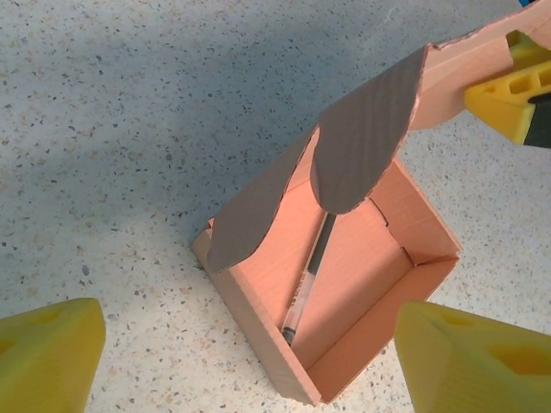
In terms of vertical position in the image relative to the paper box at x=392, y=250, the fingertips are further down.
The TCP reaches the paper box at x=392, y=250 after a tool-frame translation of 109 mm to the right, 103 mm down and 165 mm forward.
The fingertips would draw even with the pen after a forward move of 113 mm.
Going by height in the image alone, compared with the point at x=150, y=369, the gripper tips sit higher.
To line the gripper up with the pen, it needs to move 34 mm to the right.
